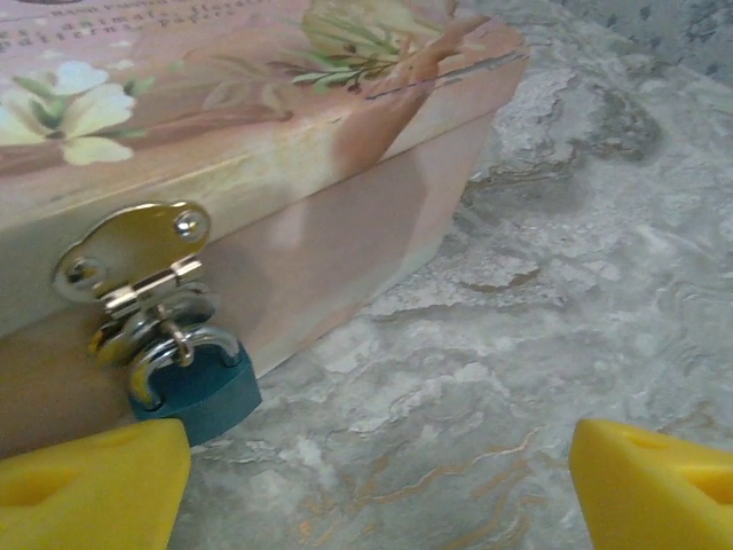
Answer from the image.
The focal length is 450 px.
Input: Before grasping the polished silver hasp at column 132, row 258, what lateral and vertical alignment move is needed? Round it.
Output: 0.04 m to the left, then 0.04 m up
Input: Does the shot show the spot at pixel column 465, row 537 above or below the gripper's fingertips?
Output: below
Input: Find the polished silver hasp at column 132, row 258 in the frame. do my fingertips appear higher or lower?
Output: lower
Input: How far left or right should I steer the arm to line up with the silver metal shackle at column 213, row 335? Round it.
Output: 0.03 m to the left
